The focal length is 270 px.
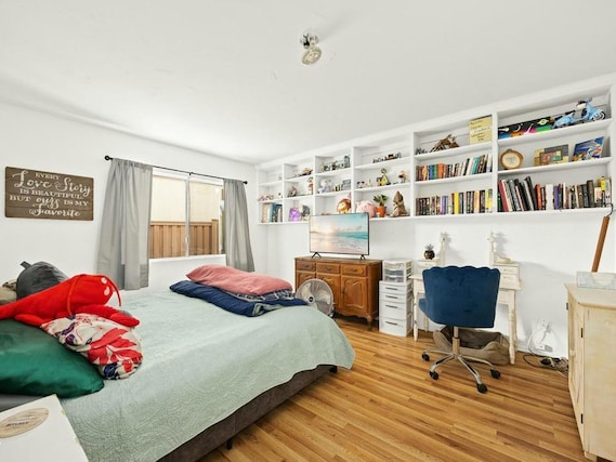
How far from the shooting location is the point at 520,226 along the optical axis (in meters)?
2.81

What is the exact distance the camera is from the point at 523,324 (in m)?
2.75

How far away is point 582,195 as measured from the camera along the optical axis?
2.39 m

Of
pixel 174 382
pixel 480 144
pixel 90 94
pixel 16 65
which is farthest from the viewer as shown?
pixel 480 144

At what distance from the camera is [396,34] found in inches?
68.2

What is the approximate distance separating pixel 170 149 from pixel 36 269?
2.42 meters

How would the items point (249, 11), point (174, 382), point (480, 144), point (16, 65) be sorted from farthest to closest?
point (480, 144)
point (16, 65)
point (249, 11)
point (174, 382)

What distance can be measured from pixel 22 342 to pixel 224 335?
0.88 m

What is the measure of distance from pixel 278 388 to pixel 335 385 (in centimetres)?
59

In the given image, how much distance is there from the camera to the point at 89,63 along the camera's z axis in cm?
193

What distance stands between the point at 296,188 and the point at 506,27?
10.8ft

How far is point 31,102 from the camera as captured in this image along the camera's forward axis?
2.50m

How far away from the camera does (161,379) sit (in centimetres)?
120

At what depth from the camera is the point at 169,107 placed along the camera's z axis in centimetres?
263

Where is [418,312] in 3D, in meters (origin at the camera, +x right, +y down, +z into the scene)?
(1.28, 0.95, 3.20)

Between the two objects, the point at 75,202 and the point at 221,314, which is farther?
the point at 75,202

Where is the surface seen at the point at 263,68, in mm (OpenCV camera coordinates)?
(-339, -1233, 2053)

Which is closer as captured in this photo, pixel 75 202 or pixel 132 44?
pixel 132 44

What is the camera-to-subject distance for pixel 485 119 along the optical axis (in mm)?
2794

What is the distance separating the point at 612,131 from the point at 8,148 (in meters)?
5.37

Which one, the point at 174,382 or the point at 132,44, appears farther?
the point at 132,44

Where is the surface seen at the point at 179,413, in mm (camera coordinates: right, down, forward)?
(-566, 803, 1175)

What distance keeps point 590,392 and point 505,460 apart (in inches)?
21.9
